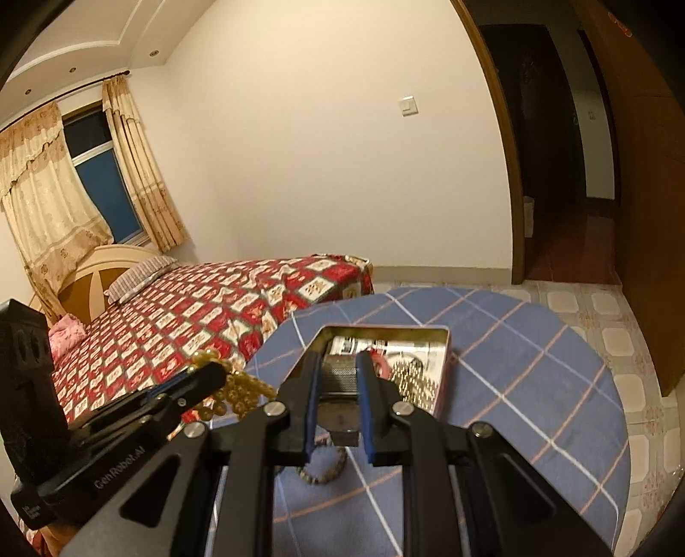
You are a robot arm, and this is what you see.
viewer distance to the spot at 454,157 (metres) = 1.088
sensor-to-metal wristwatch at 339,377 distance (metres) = 0.113
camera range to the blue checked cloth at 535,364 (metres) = 0.251
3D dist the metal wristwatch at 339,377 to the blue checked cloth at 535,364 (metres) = 0.292
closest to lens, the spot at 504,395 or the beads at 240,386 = beads at 240,386
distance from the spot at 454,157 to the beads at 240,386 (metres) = 1.355
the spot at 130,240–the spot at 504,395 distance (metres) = 2.483
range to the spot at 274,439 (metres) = 0.067
